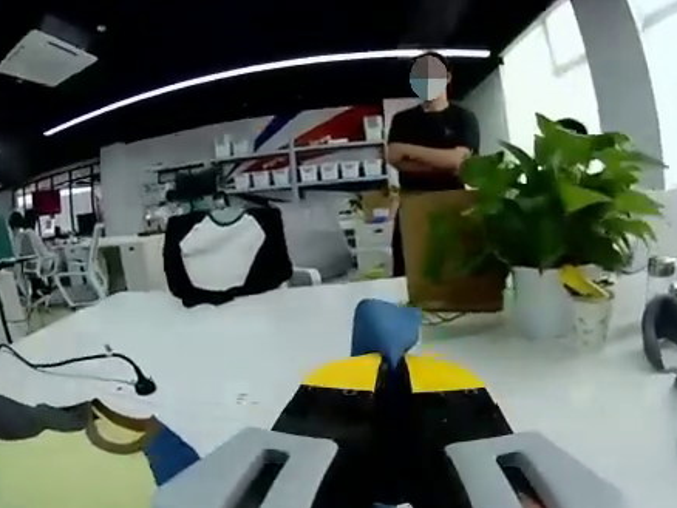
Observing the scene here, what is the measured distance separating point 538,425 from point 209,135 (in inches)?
230.13

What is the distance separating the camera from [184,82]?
334.9cm

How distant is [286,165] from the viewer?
16.362 ft

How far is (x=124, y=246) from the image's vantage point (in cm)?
296.7

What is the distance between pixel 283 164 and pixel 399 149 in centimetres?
393.1

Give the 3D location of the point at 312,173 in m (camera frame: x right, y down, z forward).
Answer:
(-0.404, -1.207, 4.858)

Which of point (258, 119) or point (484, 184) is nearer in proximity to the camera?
point (484, 184)

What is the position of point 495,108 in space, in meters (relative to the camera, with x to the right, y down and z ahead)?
(2.081, -1.937, 3.703)

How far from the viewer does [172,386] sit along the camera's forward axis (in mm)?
443

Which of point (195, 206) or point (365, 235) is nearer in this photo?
point (365, 235)

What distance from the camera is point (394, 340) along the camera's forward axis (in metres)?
0.12

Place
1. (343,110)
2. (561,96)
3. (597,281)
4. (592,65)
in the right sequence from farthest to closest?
1. (343,110)
2. (561,96)
3. (592,65)
4. (597,281)

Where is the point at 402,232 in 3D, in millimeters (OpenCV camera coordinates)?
(138, -46, 694)

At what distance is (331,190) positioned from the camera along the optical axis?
488.3 centimetres

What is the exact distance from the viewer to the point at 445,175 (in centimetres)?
138.8

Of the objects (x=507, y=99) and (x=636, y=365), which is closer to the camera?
(x=636, y=365)

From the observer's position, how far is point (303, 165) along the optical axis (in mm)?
4893

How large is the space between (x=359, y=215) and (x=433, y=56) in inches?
72.96

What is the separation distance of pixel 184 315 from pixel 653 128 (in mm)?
2533

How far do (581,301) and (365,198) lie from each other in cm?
275.1

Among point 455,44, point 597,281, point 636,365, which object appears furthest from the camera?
point 455,44

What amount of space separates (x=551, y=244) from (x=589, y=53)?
2530 mm

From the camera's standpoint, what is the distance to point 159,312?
812 mm
